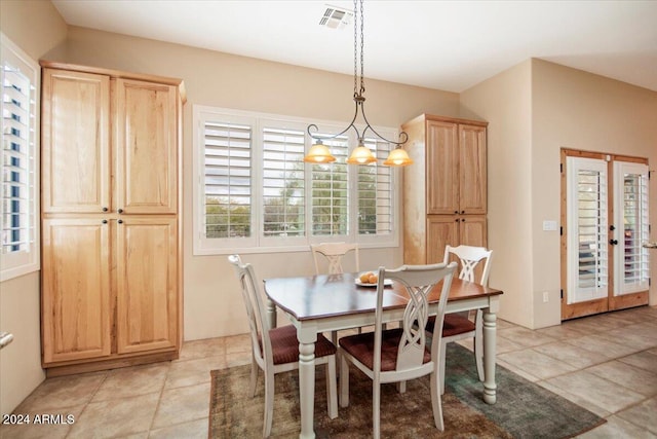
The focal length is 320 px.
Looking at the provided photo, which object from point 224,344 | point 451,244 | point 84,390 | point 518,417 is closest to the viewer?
point 518,417

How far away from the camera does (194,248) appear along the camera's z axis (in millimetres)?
3258

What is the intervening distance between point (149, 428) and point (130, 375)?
0.81 meters

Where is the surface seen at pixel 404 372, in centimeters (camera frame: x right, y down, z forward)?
(43, 85, 178)

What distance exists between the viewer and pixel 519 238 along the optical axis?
3.68m

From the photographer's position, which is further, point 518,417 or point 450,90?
point 450,90

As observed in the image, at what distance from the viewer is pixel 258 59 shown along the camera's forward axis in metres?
3.53

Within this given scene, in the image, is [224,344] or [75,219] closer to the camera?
[75,219]

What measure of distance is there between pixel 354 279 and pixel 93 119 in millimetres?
2446

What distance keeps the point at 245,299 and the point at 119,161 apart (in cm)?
166

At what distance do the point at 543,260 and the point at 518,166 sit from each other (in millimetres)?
1107

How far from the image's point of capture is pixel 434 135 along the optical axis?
12.3 ft

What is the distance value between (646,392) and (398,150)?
248 centimetres

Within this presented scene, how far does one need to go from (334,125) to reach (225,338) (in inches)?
105

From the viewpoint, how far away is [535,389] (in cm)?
231

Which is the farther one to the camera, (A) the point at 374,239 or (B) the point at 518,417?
(A) the point at 374,239

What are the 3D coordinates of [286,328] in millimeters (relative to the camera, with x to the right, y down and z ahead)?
(-295, 771, 2264)

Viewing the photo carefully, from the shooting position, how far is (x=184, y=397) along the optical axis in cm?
225

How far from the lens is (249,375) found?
2541mm

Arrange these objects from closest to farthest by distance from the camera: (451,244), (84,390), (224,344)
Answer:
(84,390)
(224,344)
(451,244)

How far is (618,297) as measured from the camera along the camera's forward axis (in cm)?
418

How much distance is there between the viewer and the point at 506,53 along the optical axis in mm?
3473

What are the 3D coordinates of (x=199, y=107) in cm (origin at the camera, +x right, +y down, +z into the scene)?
(-132, -115, 328)
